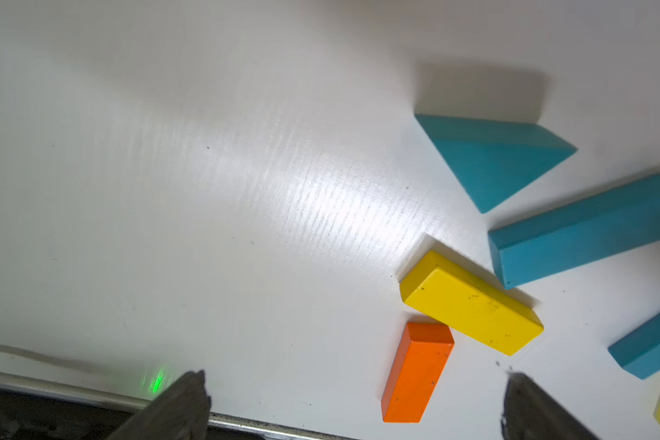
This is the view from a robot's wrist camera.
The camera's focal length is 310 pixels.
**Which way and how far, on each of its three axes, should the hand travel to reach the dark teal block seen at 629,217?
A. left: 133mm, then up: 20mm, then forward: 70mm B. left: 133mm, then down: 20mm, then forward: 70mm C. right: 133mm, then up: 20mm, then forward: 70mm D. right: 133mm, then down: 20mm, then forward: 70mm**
C

